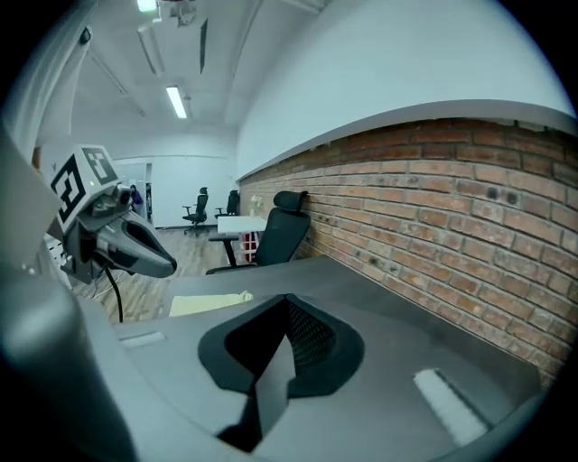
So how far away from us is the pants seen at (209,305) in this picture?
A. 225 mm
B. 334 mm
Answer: B
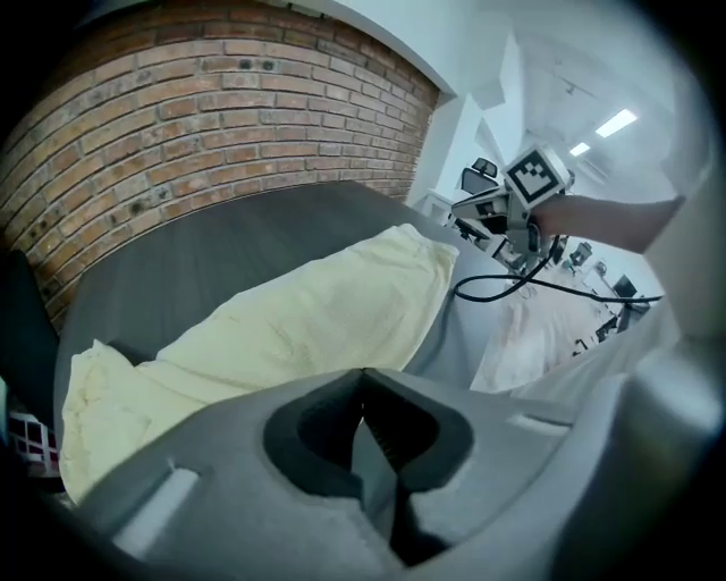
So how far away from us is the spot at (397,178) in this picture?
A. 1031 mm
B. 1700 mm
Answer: A
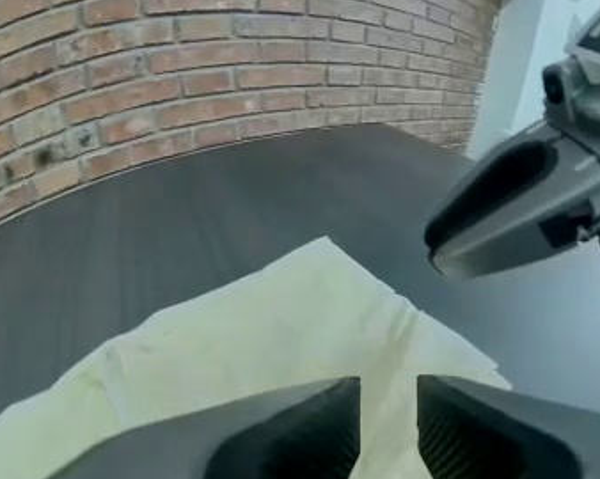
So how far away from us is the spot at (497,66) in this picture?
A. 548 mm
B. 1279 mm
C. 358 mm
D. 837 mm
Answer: D
